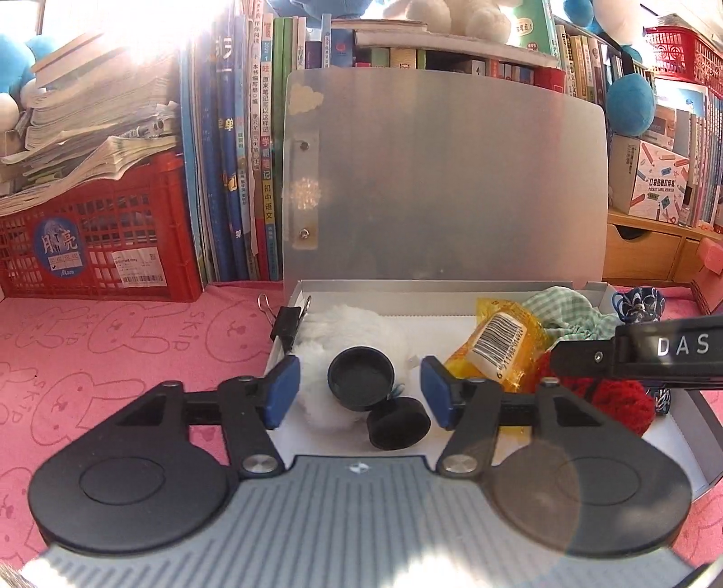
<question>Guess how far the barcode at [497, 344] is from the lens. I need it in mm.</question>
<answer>~176 millimeters.</answer>
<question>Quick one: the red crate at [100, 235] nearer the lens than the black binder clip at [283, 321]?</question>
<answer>No.</answer>
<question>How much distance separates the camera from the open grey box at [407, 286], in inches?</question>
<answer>~10.6 inches.</answer>
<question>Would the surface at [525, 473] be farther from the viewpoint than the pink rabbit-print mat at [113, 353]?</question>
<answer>No.</answer>
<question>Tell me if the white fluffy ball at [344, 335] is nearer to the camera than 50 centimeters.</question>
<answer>Yes.</answer>
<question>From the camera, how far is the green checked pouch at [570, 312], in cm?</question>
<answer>~22.4 centimeters.</answer>
